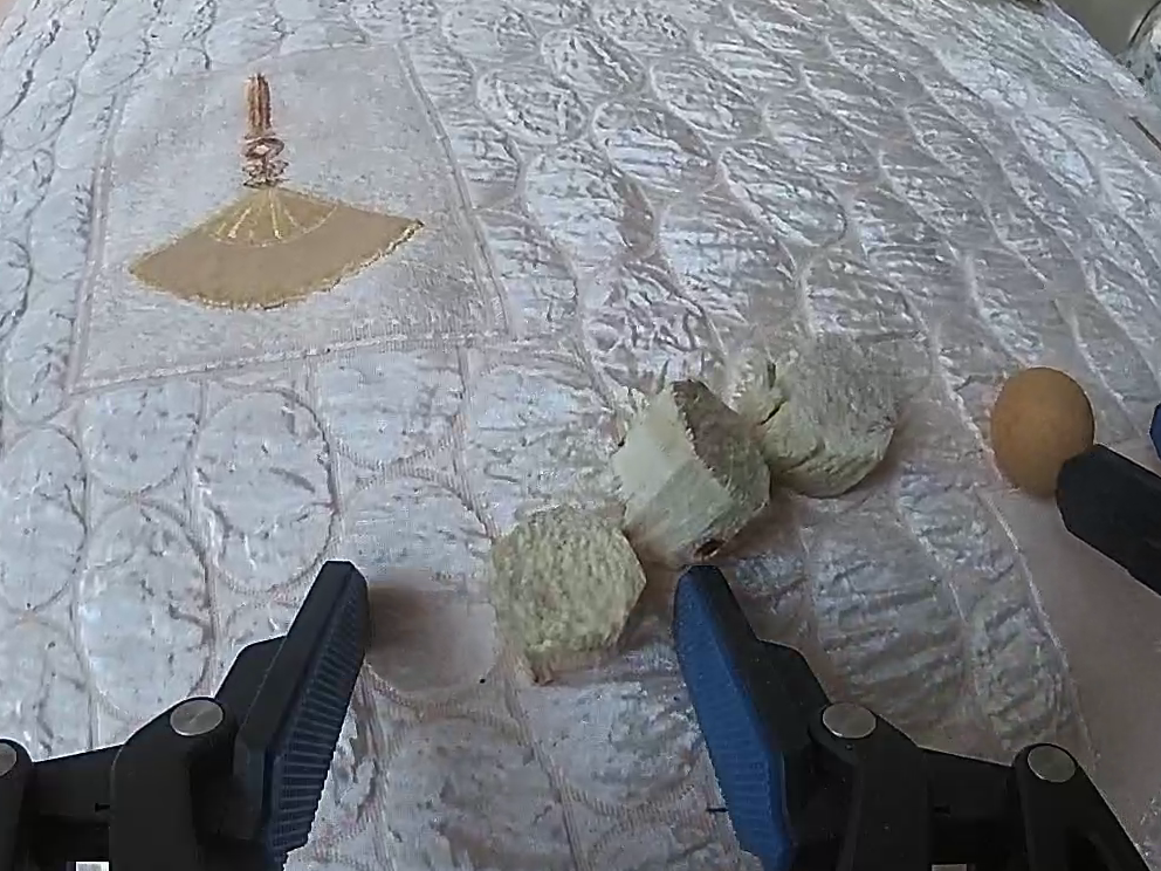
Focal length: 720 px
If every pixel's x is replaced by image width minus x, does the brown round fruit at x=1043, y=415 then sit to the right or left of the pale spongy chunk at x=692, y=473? left
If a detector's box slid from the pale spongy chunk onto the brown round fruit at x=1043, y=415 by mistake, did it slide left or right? right
